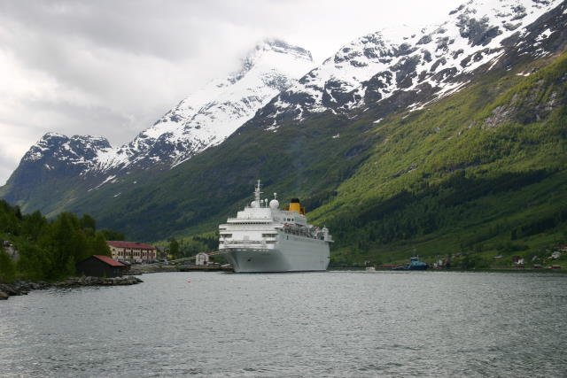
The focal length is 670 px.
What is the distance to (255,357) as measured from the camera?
54.3 meters

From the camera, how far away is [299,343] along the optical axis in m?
61.0

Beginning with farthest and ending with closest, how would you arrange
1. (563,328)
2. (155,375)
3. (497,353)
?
1. (563,328)
2. (497,353)
3. (155,375)

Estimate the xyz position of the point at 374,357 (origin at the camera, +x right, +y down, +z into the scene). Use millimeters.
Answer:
(7471, 13848, 54875)

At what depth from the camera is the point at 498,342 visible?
204 ft

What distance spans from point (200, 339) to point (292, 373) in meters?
16.4

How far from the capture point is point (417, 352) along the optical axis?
187ft

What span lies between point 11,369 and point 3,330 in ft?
64.9

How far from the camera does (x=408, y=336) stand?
6544cm

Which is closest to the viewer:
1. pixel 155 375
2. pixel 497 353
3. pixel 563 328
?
pixel 155 375

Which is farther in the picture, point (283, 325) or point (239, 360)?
point (283, 325)

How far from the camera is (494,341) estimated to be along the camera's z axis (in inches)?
2472

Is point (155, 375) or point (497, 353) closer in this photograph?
point (155, 375)

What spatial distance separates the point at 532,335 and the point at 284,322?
26.3 metres

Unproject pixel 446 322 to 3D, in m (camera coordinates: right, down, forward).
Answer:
(18.52, 15.24, 76.00)

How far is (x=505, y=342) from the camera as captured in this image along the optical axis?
62.2 m

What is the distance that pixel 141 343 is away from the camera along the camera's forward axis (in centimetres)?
5984

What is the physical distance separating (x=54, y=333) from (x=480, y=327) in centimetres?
4408

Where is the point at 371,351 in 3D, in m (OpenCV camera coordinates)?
(7.62, 14.01, 57.66)

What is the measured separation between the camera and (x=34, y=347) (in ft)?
187

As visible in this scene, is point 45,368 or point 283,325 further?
point 283,325

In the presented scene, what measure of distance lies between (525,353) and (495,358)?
3.64 metres

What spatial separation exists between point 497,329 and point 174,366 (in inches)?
1443
